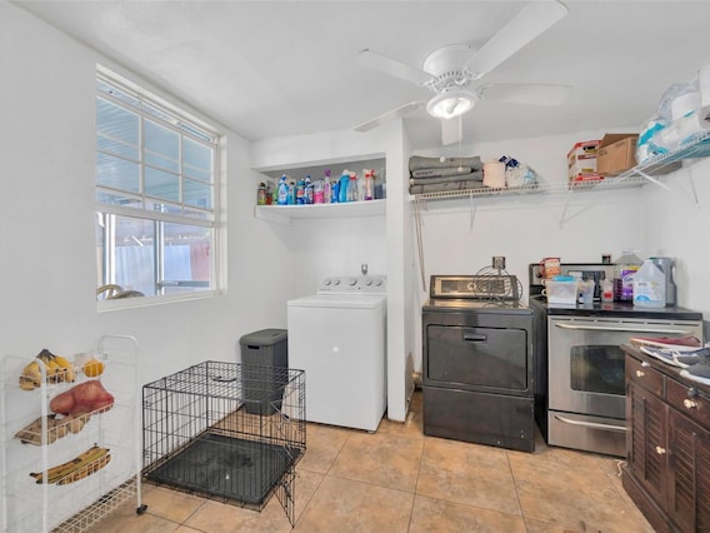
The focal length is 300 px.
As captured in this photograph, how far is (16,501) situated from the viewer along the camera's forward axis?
1315 millimetres

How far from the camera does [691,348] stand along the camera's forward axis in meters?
1.36

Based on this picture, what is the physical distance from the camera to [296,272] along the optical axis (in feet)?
11.3

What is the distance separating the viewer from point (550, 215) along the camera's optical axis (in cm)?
268

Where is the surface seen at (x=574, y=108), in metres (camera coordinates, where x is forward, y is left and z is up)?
(2.22, -1.63, 1.18)

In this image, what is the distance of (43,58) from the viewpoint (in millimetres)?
1434

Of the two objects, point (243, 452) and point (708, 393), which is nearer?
point (708, 393)

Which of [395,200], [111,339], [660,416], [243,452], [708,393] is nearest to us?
[708,393]

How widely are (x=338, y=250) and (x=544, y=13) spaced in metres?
2.47

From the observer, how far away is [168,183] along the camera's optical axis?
216 centimetres

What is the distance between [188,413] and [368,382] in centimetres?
129

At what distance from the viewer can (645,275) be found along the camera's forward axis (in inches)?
80.1

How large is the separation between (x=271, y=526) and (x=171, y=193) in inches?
83.6

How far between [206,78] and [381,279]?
1.97 metres

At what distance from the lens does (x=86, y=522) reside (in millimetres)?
1490

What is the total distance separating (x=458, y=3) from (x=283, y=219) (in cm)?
237

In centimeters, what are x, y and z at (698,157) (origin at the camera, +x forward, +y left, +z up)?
(174, -202, 64)

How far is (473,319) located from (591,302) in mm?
931

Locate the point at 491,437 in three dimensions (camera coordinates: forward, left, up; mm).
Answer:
(2075, -950, -1181)

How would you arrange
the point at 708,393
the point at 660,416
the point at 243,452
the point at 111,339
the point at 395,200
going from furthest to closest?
the point at 395,200 → the point at 243,452 → the point at 111,339 → the point at 660,416 → the point at 708,393

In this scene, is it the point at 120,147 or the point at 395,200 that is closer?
the point at 120,147

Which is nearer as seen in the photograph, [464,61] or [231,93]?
[464,61]

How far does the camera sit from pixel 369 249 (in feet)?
10.3
